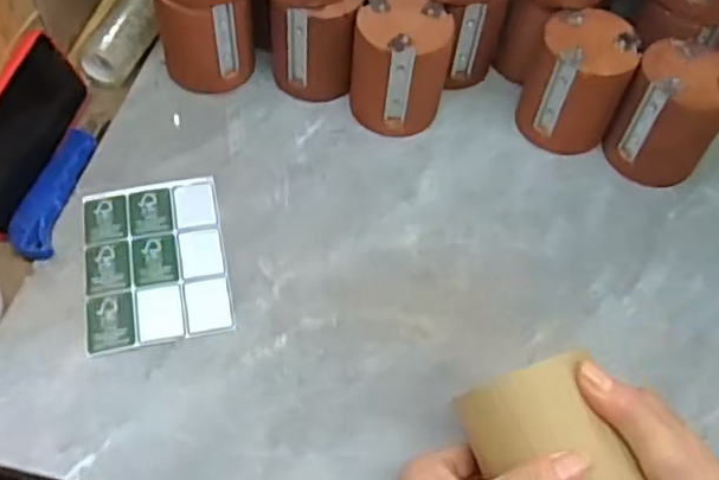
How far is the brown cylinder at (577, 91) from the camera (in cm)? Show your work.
Opposite edges: (604, 10), (550, 152)
Physical size ≈ 12.8 cm
Apparent size = √((604 - 550)² + (152 - 10)²) = 152 px
Focal length ≈ 730 px
Depth = focal length · physical size / apparent size = 730 · 12.8 / 152 = 61.5 cm
